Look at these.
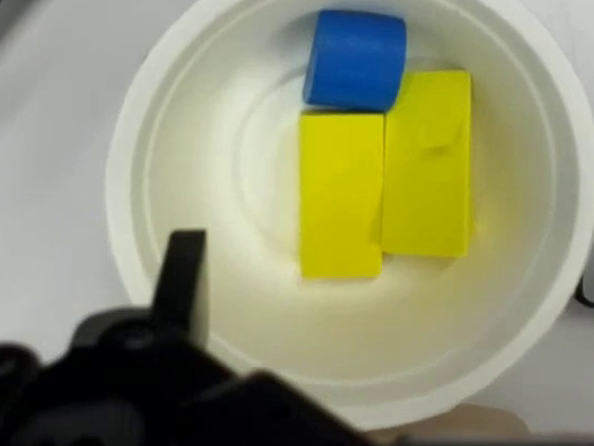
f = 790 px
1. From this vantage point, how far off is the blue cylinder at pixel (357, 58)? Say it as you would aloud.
twenty-six centimetres
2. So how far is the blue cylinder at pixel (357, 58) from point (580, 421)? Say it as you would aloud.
eighteen centimetres
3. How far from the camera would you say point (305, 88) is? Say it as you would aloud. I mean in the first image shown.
twenty-eight centimetres
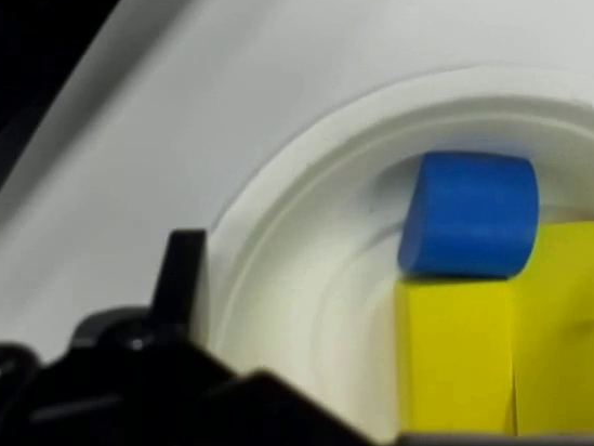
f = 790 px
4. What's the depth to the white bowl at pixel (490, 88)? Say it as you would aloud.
eighteen centimetres
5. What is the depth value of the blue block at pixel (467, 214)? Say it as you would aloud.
twenty-one centimetres
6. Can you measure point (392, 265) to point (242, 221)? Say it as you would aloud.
seven centimetres
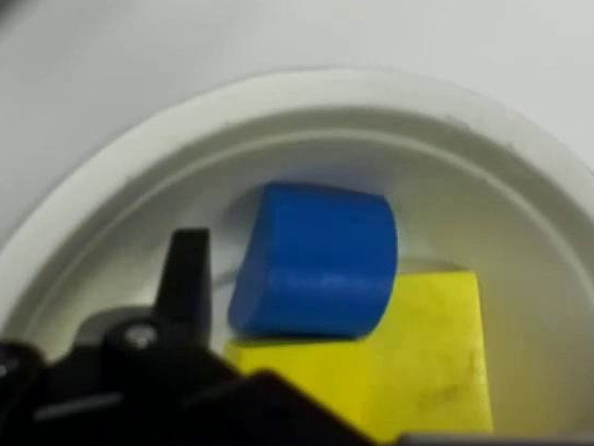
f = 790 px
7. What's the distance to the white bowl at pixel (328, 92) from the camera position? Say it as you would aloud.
sixteen centimetres
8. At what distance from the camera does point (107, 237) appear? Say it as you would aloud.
sixteen centimetres
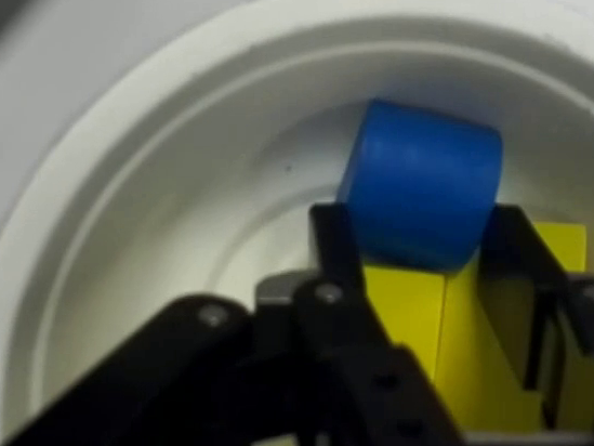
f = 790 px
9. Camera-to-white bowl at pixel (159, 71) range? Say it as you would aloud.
fourteen centimetres
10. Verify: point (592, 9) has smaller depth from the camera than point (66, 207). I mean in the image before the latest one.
nope
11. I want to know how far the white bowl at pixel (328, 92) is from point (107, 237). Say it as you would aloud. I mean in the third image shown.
five centimetres
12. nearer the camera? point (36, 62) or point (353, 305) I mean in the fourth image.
point (353, 305)
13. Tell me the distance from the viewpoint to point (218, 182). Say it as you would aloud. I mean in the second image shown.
twenty-three centimetres
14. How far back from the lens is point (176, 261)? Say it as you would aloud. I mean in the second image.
fourteen centimetres
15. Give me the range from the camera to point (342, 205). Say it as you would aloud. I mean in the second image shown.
twenty-two centimetres
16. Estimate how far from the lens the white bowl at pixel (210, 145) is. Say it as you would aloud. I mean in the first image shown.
twenty-nine centimetres
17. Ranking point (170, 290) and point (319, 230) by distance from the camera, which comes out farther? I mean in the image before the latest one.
point (319, 230)
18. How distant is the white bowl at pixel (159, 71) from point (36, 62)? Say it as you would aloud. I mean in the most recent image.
five centimetres
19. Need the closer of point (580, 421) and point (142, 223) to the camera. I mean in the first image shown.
point (142, 223)
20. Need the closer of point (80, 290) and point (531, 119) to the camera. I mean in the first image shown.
point (531, 119)
